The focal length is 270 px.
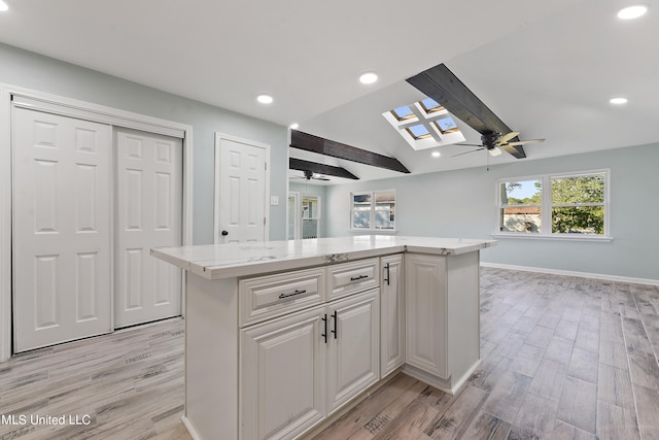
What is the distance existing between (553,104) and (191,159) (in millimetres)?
4739

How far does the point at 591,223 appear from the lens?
5.04 m

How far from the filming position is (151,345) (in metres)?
2.26

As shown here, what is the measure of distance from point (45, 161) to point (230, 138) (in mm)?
1543

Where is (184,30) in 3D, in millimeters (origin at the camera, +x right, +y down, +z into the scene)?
(-977, -1279, 1853)

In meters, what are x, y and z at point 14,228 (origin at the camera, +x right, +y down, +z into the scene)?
(-2.35, 0.06, 2.05)

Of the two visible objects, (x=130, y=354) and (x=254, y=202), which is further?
(x=254, y=202)

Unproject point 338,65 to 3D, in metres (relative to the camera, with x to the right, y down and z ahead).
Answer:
(0.07, -1.27, 2.26)

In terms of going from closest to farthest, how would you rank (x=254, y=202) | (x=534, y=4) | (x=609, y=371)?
1. (x=534, y=4)
2. (x=609, y=371)
3. (x=254, y=202)

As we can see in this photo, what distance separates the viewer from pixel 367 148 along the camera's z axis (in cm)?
612

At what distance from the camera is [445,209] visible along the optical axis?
6.79m

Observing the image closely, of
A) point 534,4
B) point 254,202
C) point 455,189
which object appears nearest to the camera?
point 534,4

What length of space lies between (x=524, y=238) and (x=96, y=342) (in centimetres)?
685

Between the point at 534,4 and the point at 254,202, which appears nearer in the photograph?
the point at 534,4

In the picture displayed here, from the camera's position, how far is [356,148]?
19.1 feet

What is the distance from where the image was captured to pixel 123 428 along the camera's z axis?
4.50 feet

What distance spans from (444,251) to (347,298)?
649 millimetres

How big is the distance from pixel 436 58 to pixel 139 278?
3.26m

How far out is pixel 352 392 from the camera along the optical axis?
1.46 m

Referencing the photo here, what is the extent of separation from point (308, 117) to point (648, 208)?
571cm

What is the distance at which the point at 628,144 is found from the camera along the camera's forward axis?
4.59 m

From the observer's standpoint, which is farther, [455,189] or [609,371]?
[455,189]

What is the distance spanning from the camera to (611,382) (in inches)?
69.5
